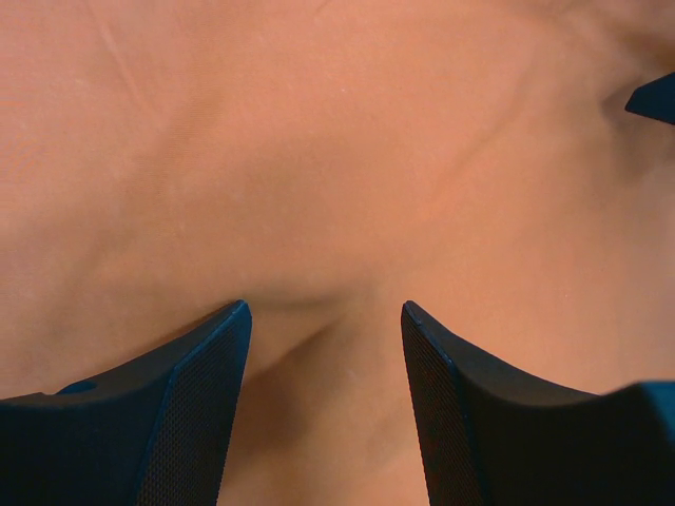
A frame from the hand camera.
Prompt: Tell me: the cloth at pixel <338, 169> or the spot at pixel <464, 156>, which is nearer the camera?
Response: the cloth at pixel <338, 169>

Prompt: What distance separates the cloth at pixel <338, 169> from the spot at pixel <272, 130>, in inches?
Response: 1.2 inches

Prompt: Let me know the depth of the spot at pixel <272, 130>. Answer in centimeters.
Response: 16.2 centimeters

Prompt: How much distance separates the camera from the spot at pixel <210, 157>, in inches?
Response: 5.9 inches

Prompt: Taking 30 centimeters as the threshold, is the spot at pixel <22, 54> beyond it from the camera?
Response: no

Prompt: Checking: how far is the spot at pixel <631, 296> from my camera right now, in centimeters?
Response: 26.1 centimeters

